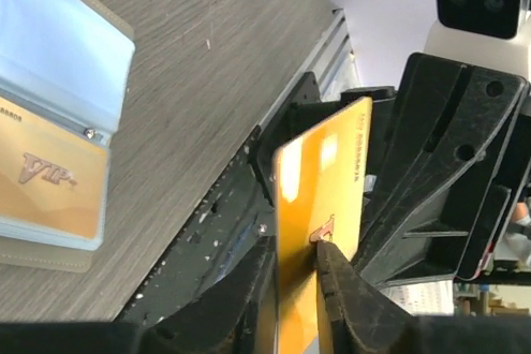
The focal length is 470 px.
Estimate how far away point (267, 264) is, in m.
0.116
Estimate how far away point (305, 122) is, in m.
0.509
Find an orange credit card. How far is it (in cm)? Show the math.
Location: (19, 168)
Edges: (11, 218), (39, 117)
Apparent size = sqrt((39 - 11)^2 + (218 - 117)^2) = 105 px
True size: about 5.3 cm
Depth = focal length * true size / apparent size = 470 * 5.3 / 105 = 23.7 cm
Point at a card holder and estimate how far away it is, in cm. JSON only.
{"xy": [29, 82], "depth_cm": 23.1}
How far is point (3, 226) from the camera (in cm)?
21.2
